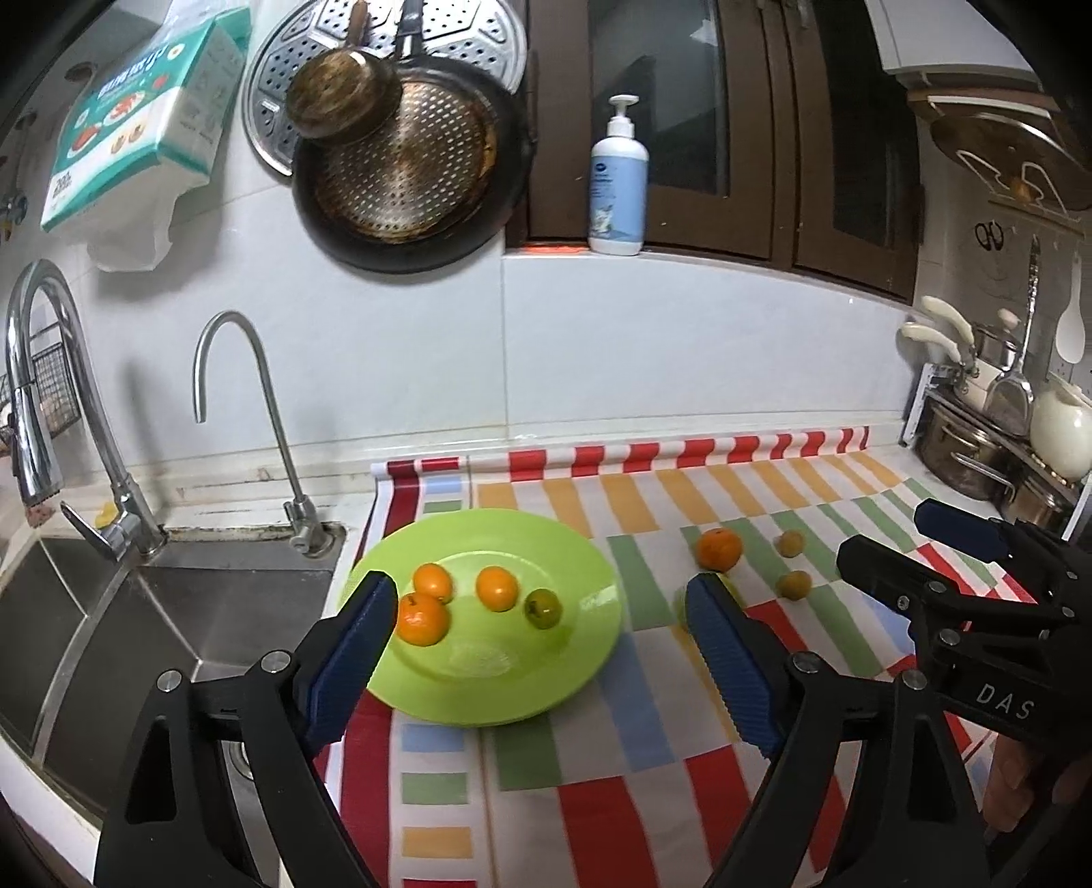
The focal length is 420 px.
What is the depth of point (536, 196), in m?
0.404
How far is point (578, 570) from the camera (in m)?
0.339
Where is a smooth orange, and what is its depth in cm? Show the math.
Location: (498, 590)
Opposite edges: (497, 566), (497, 611)
Size in the image = 611 - 566 = 45 px
True size: about 3.5 cm
Depth = focal length * true size / size in the image = 420 * 3.5 / 45 = 32.7 cm
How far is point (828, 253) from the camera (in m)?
0.467
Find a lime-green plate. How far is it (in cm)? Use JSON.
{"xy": [495, 670], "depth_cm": 26.4}
